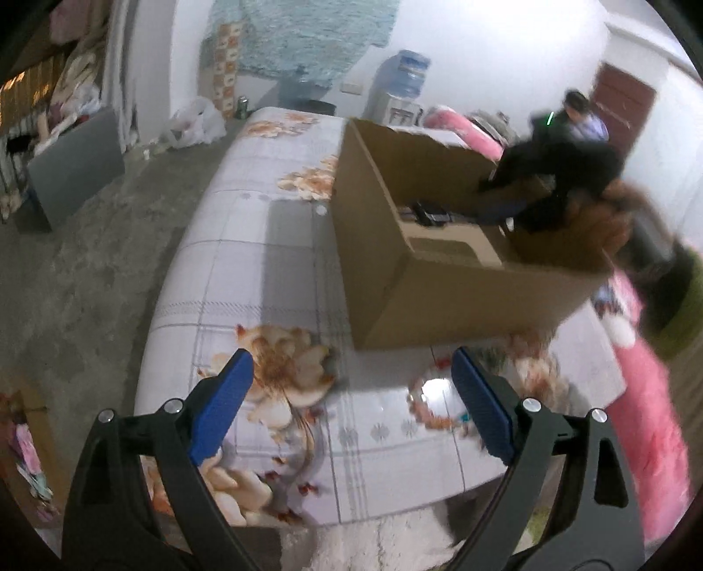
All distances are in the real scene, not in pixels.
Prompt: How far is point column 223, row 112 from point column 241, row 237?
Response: 191.0 cm

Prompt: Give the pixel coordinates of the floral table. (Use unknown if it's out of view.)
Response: column 264, row 246

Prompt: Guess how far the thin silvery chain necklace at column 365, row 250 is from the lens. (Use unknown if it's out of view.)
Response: unknown

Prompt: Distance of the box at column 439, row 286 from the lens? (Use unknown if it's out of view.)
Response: 15.2 cm

